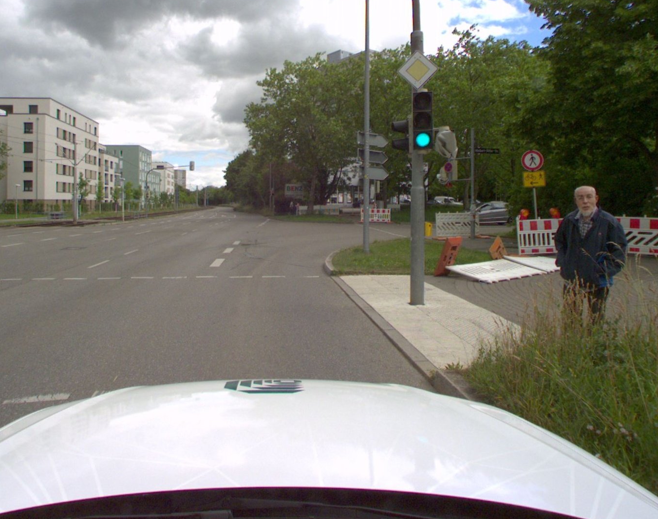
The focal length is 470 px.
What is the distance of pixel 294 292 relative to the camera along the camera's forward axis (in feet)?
27.3

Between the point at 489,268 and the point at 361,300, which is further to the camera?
the point at 489,268

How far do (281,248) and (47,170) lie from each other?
214 feet

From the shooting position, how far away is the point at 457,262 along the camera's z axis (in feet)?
37.7

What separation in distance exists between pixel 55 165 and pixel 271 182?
3809cm

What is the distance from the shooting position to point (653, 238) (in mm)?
14878

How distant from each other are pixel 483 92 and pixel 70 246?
85.7 ft

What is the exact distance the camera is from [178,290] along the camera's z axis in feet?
27.1

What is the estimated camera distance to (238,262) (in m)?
12.0

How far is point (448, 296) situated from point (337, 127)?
104ft

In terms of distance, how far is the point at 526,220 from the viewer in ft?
63.9

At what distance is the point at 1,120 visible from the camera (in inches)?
2482

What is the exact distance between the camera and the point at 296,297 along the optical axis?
787cm

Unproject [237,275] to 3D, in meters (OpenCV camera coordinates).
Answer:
(-2.01, 0.33, 10.12)

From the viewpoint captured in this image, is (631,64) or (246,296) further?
(631,64)

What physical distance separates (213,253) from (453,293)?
8.29m

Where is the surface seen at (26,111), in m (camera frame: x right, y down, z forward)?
(-45.90, -21.86, 63.52)

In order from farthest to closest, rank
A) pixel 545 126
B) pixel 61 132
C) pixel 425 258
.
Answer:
pixel 61 132 → pixel 545 126 → pixel 425 258

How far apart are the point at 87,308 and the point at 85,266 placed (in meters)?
5.02

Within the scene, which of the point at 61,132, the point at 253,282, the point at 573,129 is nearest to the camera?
the point at 253,282

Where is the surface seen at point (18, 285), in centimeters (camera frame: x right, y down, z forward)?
(-606, 55, 853)

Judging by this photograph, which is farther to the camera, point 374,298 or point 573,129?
point 573,129

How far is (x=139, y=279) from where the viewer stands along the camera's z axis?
9313mm
